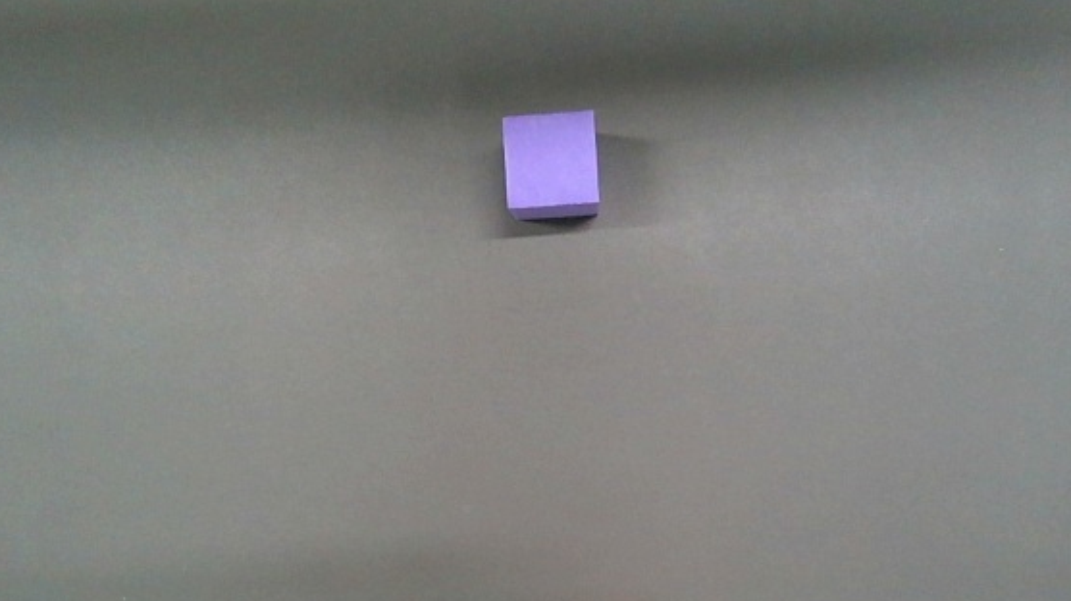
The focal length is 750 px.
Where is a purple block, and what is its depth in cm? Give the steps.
Pixel: (548, 149)
Edges: (548, 115), (555, 217)
Apparent span = √((555 - 548)² + (217 - 115)²) = 102 px
Physical span ≈ 6.6 cm
Distance = focal length × physical span / apparent span = 750 × 6.6 / 102 = 48.5 cm
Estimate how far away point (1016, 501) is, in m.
0.566
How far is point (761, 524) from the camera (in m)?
0.576
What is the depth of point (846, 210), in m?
0.547
